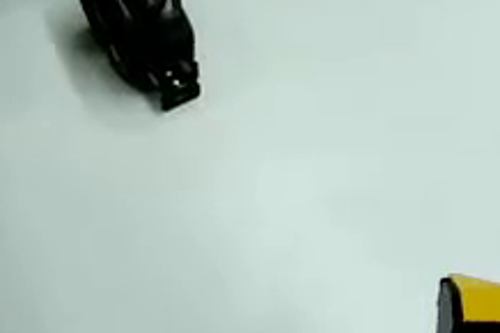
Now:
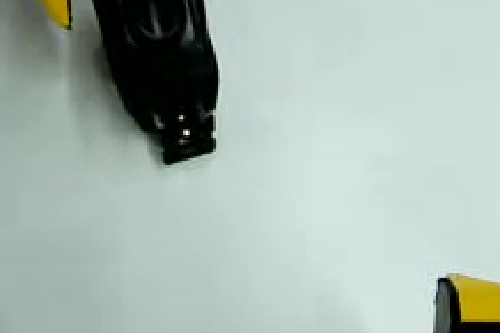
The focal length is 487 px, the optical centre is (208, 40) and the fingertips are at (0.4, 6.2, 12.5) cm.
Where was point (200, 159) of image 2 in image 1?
[190, 104]
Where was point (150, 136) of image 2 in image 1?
[146, 92]
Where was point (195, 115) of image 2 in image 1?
[180, 69]
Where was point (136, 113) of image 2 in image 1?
[132, 77]
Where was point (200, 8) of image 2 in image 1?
out of view
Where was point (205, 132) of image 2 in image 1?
[191, 80]
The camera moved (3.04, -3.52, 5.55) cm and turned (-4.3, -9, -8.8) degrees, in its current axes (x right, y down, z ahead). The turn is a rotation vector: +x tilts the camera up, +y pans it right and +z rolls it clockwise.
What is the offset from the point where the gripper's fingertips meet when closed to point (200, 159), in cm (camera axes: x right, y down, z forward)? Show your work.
Match in image 1: (190, 104)
Lens distortion: small
Without the rotation = (190, 104) rotated by (4.3, 9, 8.8) degrees = (260, 70)
Disparity in y = 70 - 159 = -89 px
Pixels from centre = 70 - 40 = 30 px
Depth = (focal length × move down - pixels from centre × move ahead) / disparity = (487 × (-3.52) - 30 × 5.55) / (-89) = (-1714.24 - 166.5) / (-89) = -1880.74 / (-89) = 21.1 cm
Right of the camera ≈ -0.4 cm
Down from the camera ≈ 5.3 cm
From the fingertips = (right, down, depth) - fingertips = (-0.4, 5.3, 21.1) - (0.4, 6.2, 12.5) = (-0.8, -0.9, 8.6) cm
Is that point where the fingertips would close? no
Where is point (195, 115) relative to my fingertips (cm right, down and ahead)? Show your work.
Match in image 1: (180, 69)
Lens distortion: small
Without the rotation = (180, 69) rotated by (4.3, 9, 8.8) degrees = (255, 34)
Disparity in y = 34 - 115 = -81 px
Pixels from centre = 34 - 40 = -6 px
Depth = (focal length × move down - pixels from centre × move ahead) / disparity = (487 × (-3.52) - (-6) × 5.55) / (-81) = (-1714.24 - (-33.3)) / (-81) = -1680.94 / (-81) = 20.8 cm
Right of the camera = (x - centre x) × depth / focal length = (195 - 208) × 20.8 / 487 = -0.6 cm
Down from the camera = (y - centre y) × depth / focal length = (115 - 40) × 20.8 / 487 = 3.2 cm
From the fingertips = (right, down, depth) - fingertips = (-0.6, 3.2, 20.8) - (0.4, 6.2, 12.5) = (-1.0, -3.0, 8.3) cm
Is that point where the fingertips would close? no
